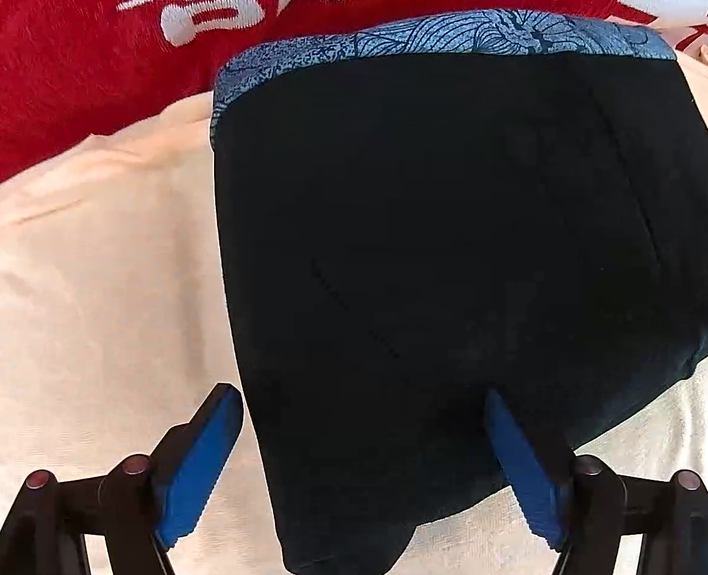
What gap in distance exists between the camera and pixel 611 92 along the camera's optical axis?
12.8 cm

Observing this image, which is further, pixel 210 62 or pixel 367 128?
pixel 210 62

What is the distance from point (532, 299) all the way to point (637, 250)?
0.055 metres

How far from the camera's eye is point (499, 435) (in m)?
0.094

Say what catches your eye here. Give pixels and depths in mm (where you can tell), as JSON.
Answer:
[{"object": "red cloth", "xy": [53, 24]}, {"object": "blue patterned waistband", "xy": [455, 38], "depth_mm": 132}, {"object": "pants", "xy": [455, 261], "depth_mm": 115}, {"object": "peach towel", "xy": [53, 298], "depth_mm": 191}]

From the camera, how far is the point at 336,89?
0.418 feet

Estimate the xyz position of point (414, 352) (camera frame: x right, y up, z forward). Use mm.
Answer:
(18, -19, 109)

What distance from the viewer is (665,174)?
0.121 meters

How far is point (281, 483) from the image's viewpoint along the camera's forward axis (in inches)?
4.03

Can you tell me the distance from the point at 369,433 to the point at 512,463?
0.137ft

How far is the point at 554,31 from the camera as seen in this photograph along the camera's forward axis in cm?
13.1

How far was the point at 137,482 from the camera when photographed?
6.3 centimetres

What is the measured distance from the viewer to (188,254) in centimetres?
20.1

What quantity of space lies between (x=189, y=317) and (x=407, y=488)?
14.7cm

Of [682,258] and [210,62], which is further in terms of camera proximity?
[210,62]

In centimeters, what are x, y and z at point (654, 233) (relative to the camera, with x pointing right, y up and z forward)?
(12.2, 2.2, 11.6)

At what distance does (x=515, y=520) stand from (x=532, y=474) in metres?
0.136
